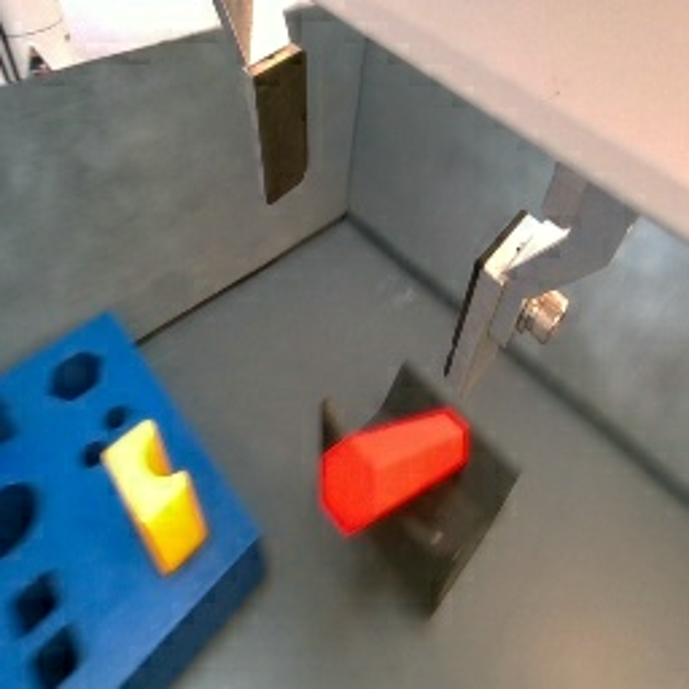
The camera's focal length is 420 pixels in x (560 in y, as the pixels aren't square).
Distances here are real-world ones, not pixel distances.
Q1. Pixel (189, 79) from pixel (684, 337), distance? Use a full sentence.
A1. Pixel (684, 337) lies at a distance from pixel (189, 79) of about 20.7 inches.

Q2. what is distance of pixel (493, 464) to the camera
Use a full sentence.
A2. Pixel (493, 464) is at a depth of 13.2 inches.

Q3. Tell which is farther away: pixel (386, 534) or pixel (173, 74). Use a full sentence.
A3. Between pixel (386, 534) and pixel (173, 74), the one lying at greater depth is pixel (173, 74).

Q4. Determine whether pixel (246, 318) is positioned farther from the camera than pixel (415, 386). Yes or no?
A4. Yes.

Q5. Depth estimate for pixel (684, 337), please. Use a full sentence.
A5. The estimated depth of pixel (684, 337) from the camera is 14.6 inches.

